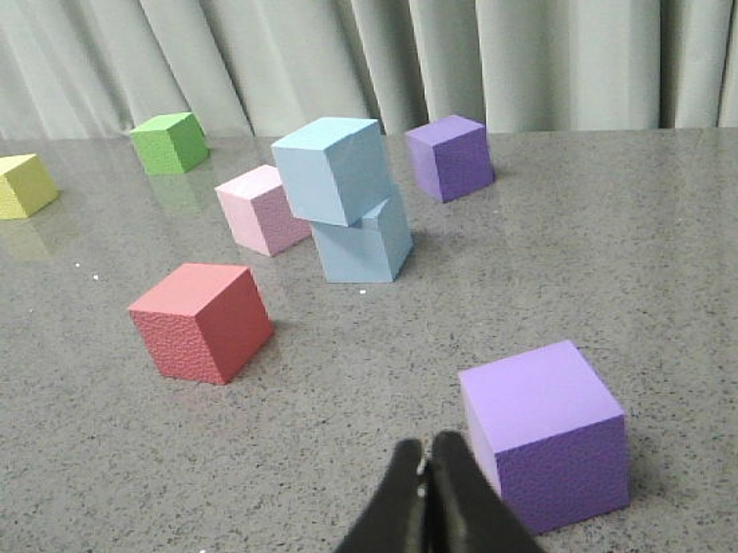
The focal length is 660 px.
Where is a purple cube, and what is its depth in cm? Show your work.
Location: (548, 431)
Edge pixels: (525, 352), (576, 522)
Apparent span = √((576 - 525)² + (522 - 352)²) = 177 px
Real span ≈ 8.5 cm
Distance = focal length · real span / apparent span = 660 · 8.5 / 177 = 31.7 cm
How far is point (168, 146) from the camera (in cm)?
84.4
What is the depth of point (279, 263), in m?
0.60
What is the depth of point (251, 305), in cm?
48.1
